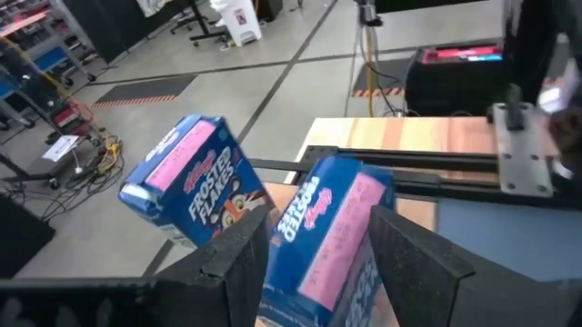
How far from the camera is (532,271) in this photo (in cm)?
32.1

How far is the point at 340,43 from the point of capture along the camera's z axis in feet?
9.399

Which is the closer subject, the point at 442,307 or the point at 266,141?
the point at 442,307

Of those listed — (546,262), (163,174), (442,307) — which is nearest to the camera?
(442,307)

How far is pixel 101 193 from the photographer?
88.24 inches

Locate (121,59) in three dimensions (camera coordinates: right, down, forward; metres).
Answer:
(-2.850, -1.768, 4.832)

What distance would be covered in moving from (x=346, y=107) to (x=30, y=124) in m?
3.827

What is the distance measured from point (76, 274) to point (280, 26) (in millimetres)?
3290

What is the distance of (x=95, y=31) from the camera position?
14.589 ft

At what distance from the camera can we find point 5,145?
3.363 metres

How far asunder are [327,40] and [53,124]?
2689 millimetres

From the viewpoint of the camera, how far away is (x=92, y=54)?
4677mm

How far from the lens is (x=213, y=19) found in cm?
429.8

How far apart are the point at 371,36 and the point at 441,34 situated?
6.372ft

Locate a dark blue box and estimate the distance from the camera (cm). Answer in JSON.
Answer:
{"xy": [332, 237], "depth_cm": 10.7}

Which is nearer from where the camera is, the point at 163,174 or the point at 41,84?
the point at 163,174

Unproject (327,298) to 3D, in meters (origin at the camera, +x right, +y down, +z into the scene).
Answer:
(0.011, 0.042, 0.094)

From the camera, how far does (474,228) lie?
0.373m
